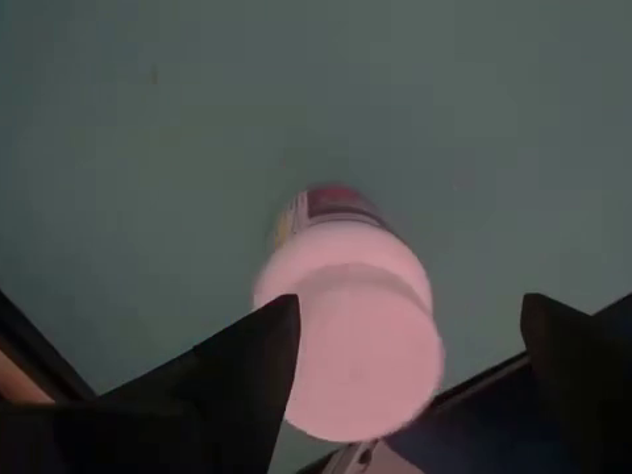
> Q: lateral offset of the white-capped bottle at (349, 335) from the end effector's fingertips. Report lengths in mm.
Left: 17 millimetres.
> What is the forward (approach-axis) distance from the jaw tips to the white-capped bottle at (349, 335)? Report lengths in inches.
0.3 inches.
